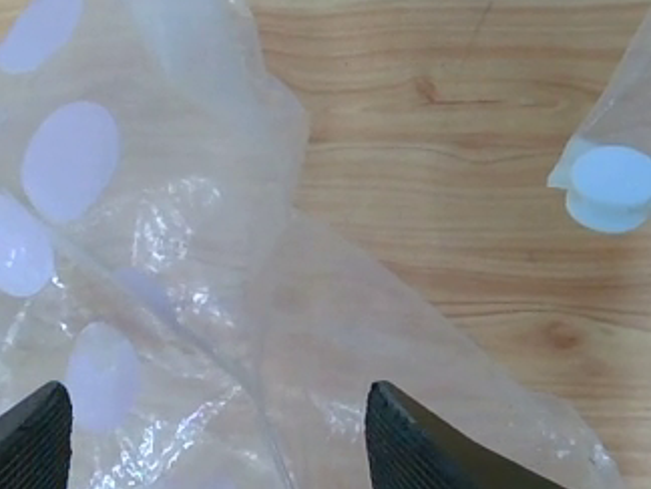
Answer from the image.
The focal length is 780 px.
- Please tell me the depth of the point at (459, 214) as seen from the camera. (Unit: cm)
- About 24.4 cm
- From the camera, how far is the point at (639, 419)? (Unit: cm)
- About 23.2 cm
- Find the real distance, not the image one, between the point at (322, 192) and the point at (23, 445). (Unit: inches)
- About 6.4 in
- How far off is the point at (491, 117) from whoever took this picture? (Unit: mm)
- About 239 mm
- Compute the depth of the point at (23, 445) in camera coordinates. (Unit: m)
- About 0.107 m
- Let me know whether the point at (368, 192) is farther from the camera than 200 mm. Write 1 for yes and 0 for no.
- 1
